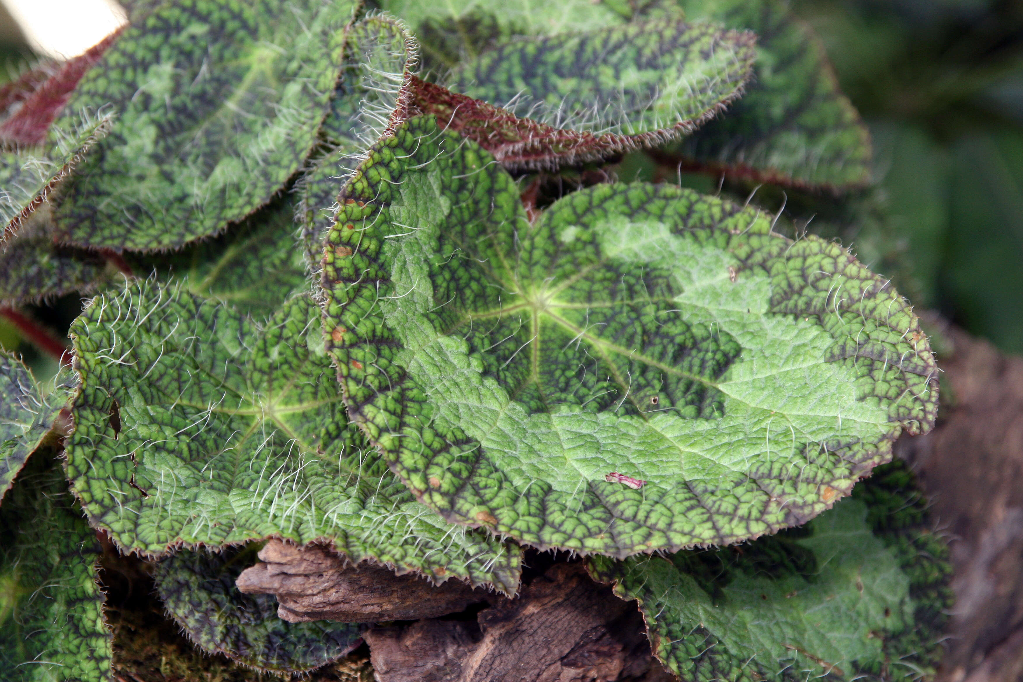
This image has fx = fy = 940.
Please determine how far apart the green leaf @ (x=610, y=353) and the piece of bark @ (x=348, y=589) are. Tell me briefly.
Just about 5.4cm.
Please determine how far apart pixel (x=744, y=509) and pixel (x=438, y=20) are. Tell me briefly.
Just about 10.8cm.
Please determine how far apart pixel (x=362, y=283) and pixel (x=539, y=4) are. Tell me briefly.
Just about 8.1cm.
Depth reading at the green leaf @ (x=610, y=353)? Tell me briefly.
Approximately 15.0cm.
